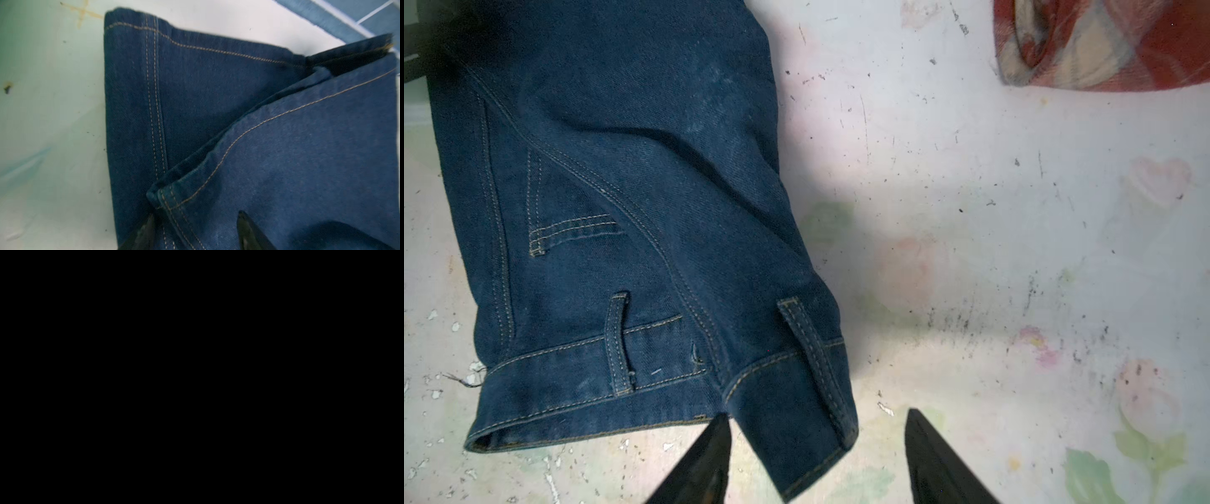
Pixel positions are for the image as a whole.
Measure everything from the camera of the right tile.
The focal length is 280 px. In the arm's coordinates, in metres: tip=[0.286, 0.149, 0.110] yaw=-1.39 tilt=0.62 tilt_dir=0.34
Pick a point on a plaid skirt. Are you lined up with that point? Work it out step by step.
Plaid skirt: pixel (1102, 48)
Spot straight below the gripper: (827, 366)
Offset right in the picture ≈ 0.166 m
Offset up in the picture ≈ 0.178 m
Picture right, in the arm's axes = (cos(yaw), sin(yaw)) = (cos(-1.39), sin(-1.39)) = (0.180, -0.984)
Picture up, in the arm's axes = (-sin(yaw), cos(yaw)) = (0.984, 0.180)
Move = offset right × picture right + offset up × picture up = 0.166 × (0.180, -0.984) + 0.178 × (0.984, 0.180) = (0.205, -0.131) m
Goal = tip + move = (0.286, 0.149) + (0.205, -0.131) = (0.491, 0.018) m
Distance to move = √(0.205² + (-0.131)²) = 0.243 m
Lined up (within 0.02 m)? 0.243 ≥ 0.02, so no
